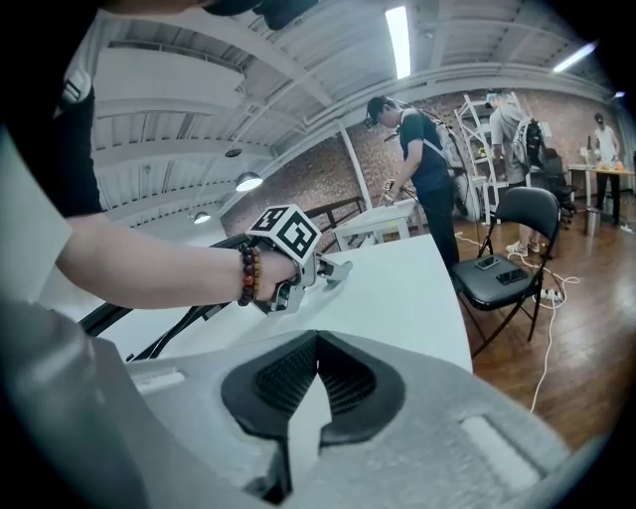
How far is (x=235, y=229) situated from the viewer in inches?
203.99

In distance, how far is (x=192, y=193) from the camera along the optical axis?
3110 millimetres

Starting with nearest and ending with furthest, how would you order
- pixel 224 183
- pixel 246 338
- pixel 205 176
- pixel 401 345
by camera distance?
pixel 401 345 → pixel 246 338 → pixel 205 176 → pixel 224 183

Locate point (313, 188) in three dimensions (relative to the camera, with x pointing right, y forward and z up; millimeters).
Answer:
(-117, 3323, 1576)

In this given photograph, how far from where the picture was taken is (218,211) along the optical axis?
16.279 feet

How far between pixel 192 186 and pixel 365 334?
193.35 inches

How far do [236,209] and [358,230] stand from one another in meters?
5.036

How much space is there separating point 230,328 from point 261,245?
245mm

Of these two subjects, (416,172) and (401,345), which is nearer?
(401,345)

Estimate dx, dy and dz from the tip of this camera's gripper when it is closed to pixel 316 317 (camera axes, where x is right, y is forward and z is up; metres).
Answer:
(0.003, 0.151, -0.057)

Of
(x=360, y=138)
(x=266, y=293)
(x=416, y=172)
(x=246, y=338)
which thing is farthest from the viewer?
(x=360, y=138)

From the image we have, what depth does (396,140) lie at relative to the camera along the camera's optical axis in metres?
2.209

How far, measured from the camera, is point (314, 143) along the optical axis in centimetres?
282.0

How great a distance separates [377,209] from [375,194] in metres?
1.631

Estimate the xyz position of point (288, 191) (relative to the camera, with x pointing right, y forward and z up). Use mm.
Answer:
(-760, 3616, 1648)

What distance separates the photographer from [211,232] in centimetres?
488.3

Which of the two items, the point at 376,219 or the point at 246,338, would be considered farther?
the point at 376,219

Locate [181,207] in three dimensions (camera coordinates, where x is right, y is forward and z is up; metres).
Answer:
(-4.460, 3.765, 1.590)

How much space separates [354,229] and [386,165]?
7.609 ft

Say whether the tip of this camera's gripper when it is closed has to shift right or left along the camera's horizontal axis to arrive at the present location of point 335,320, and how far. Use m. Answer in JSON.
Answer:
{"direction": "right", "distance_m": 0.034}

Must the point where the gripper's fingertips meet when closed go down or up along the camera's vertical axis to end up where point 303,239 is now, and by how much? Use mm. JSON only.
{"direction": "up", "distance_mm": 79}

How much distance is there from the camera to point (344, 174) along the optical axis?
2.912 metres

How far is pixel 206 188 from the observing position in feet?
11.278

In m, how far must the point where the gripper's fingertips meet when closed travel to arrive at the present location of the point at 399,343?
0.120

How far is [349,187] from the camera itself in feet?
9.781

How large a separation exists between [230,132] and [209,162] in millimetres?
990

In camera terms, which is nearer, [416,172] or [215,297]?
[215,297]
